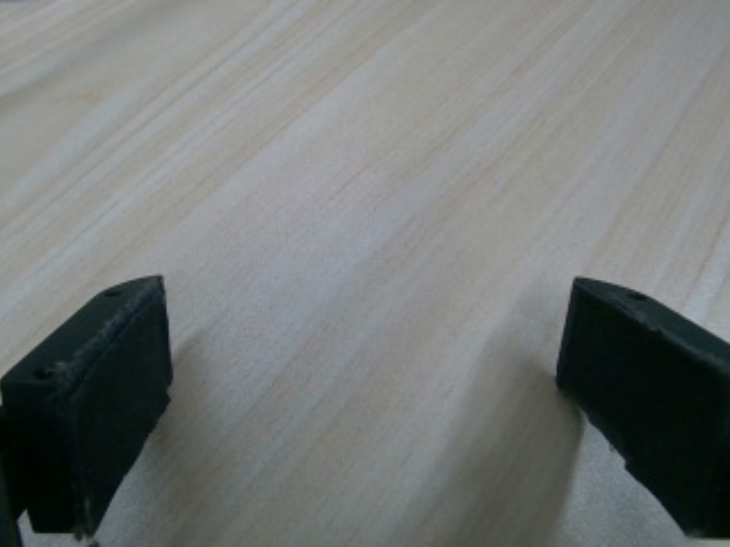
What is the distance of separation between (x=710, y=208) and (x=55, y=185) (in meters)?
0.171

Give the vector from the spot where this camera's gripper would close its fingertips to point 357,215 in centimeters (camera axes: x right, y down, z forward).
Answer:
(-0.2, -2.2, 1.2)

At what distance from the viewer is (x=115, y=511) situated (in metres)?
0.091

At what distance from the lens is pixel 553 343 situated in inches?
4.52

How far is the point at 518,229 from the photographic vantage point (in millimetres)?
128

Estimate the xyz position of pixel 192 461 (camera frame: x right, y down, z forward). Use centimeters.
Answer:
(-3.5, 3.8, 9.6)

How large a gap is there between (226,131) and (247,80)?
0.067 feet

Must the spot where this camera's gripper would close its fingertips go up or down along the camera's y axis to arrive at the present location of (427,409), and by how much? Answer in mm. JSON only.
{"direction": "down", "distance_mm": 21}

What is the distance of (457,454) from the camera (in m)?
0.102

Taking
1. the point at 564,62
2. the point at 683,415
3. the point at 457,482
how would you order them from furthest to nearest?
the point at 564,62
the point at 457,482
the point at 683,415

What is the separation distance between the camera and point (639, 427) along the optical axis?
7.9cm

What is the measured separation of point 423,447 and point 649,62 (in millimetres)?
138

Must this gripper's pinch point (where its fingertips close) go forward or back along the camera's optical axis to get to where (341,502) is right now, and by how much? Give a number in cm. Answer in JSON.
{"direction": "back", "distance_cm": 1.8}

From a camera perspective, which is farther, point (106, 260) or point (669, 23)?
point (669, 23)

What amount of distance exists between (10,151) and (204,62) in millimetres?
61

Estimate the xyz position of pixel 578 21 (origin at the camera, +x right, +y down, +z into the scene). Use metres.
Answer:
(0.069, -0.082, 0.167)

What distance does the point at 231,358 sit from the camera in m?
0.107

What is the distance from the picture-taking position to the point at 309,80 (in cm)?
14.7

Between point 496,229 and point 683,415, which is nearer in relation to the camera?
point 683,415

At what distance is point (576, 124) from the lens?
0.477 ft

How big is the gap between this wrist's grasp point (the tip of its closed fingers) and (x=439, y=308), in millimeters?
17

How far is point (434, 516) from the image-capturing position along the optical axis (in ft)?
0.316

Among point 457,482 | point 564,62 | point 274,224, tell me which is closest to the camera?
point 457,482

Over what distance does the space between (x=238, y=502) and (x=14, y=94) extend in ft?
0.434

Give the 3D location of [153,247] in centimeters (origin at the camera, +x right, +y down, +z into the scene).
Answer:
(-5.2, -0.6, 11.7)

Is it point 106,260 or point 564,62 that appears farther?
point 564,62
